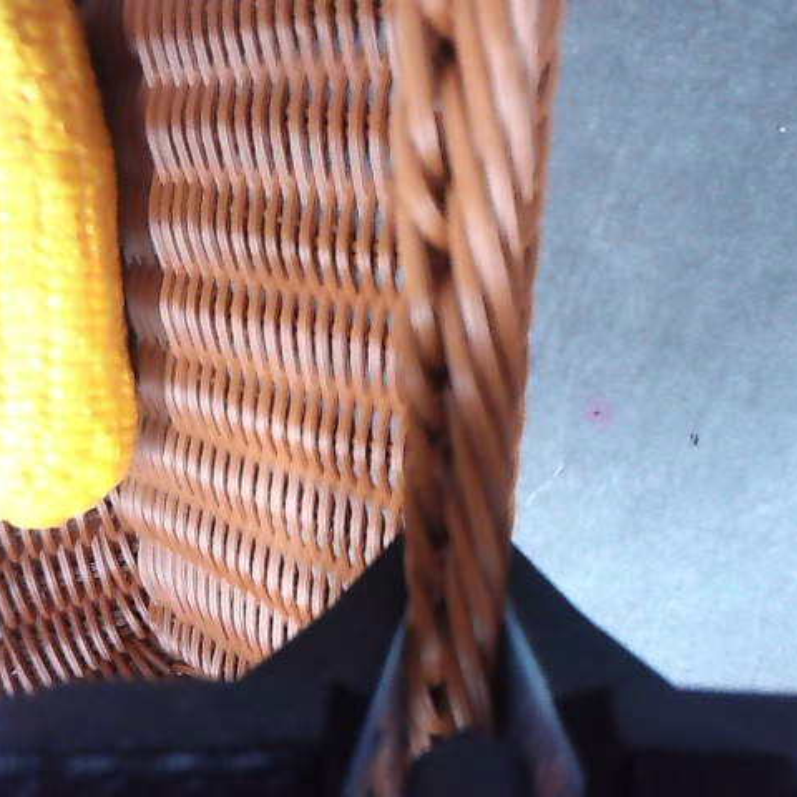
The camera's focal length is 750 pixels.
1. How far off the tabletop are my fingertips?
17.1 centimeters
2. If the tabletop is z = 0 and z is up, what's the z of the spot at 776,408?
0.0 centimeters
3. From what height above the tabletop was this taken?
29.4 centimeters
